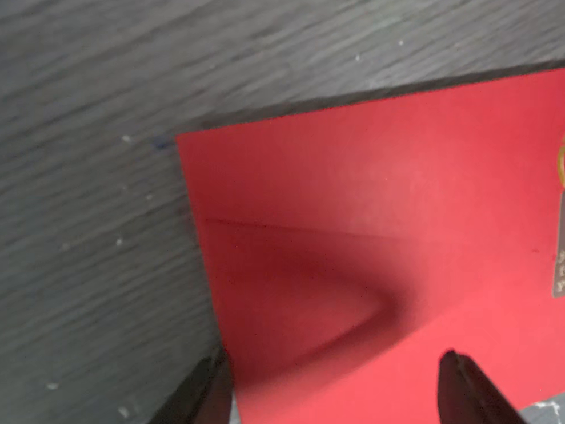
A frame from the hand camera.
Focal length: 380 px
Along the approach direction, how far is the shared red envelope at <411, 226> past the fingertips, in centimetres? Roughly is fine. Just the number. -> 2
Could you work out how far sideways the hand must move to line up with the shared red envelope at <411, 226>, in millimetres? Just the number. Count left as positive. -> -22
